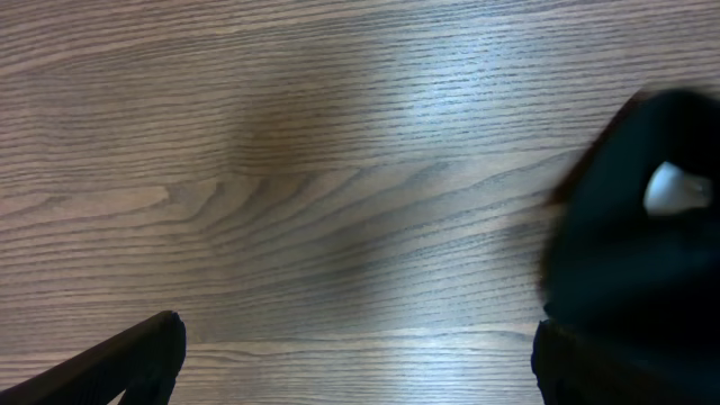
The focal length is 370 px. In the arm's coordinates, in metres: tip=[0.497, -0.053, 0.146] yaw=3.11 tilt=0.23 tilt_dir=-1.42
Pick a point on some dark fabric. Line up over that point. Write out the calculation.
Dark fabric: pixel (633, 280)
Where the gripper would land: (369, 203)
Offset right in the picture ≈ 0.176 m
Offset up in the picture ≈ -0.047 m
Picture right, in the arm's axes = (cos(yaw), sin(yaw)) = (cos(3.11), sin(3.11)) = (-1.000, 0.032)
Picture up, in the arm's axes = (-sin(yaw), cos(yaw)) = (-0.032, -1.000)
Move = offset right * picture right + offset up * picture up = 0.176 * (-1.000, 0.032) + (-0.047) * (-0.032, -1.000) = (-0.174, 0.053) m
New position = tip + move = (0.497, -0.053) + (-0.174, 0.053) = (0.323, 0.000) m
Distance to move = sqrt((-0.174)^2 + 0.053^2) = 0.182 m
Lined up to begin with (within 0.02 m)? 0.182 >= 0.02, so no
